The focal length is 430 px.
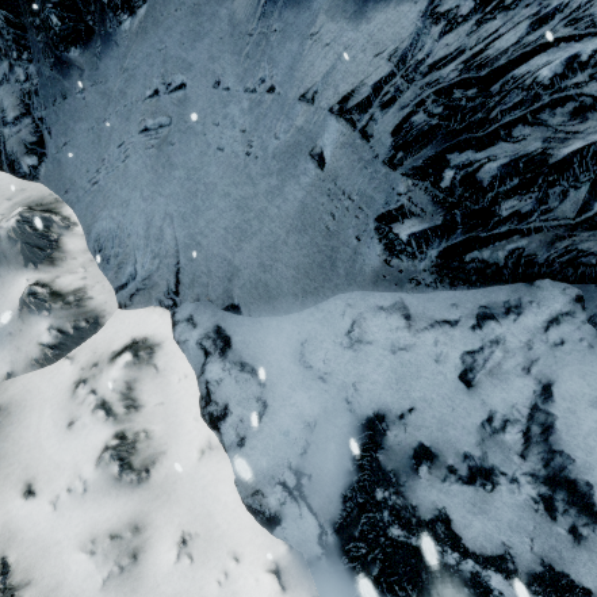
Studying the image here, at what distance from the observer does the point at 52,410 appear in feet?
13.4

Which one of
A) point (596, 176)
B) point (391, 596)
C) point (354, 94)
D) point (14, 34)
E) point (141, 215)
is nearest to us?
point (596, 176)

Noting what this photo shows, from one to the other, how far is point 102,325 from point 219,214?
1739mm

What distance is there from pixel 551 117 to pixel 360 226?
1.55 metres

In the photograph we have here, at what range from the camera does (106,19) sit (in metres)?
4.95

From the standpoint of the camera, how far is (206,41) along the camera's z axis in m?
4.50

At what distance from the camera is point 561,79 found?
2.84 meters

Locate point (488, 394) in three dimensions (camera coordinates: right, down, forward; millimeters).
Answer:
(1336, 666, 3239)

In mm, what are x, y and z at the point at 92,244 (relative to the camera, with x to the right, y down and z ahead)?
(-2389, -638, 4834)

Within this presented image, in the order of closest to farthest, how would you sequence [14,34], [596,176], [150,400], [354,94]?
[596,176] → [354,94] → [150,400] → [14,34]

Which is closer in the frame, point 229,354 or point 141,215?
point 229,354

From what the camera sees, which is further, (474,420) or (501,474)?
(474,420)

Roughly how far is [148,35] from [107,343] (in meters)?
3.56

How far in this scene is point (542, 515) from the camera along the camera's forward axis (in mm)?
2874

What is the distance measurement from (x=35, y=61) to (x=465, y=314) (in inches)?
234

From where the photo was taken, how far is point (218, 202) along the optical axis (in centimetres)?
429

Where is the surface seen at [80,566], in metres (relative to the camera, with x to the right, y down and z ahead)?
(-1.69, 2.05, 3.42)

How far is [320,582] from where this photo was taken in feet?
11.6

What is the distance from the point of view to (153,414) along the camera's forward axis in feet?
13.0

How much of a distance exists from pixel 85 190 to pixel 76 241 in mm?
672

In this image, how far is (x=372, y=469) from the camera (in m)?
3.34

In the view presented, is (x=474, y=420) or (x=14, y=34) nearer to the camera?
(x=474, y=420)

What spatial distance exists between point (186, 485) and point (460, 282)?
2844 millimetres
